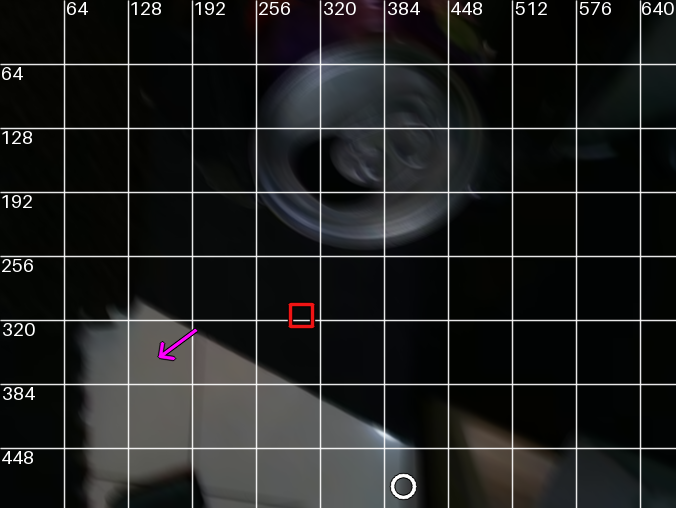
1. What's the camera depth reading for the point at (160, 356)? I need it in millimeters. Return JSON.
{"answer_mm": 628}
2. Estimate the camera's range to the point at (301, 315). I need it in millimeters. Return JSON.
{"answer_mm": 605}
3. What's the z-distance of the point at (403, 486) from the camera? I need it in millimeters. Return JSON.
{"answer_mm": 606}
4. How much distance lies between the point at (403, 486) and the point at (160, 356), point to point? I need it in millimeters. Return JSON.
{"answer_mm": 357}
